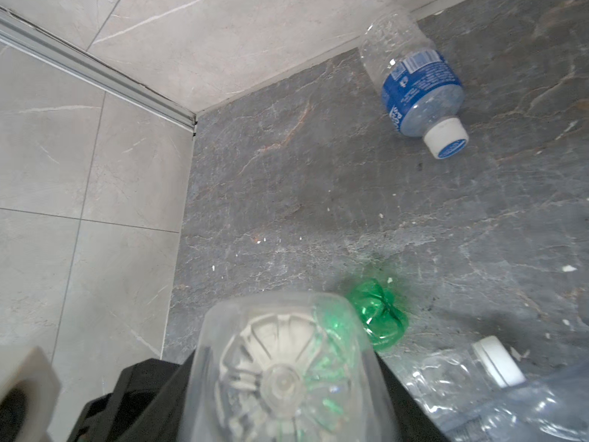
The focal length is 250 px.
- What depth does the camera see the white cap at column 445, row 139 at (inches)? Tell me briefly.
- The camera is separated from the white cap at column 445, row 139 by 9.0 in.
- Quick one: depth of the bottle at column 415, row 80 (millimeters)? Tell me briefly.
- From the lens, the bottle at column 415, row 80 is about 234 mm away.
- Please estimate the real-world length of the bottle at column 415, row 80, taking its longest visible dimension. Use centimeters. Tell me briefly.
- The longest side of the bottle at column 415, row 80 is approximately 16.0 cm.
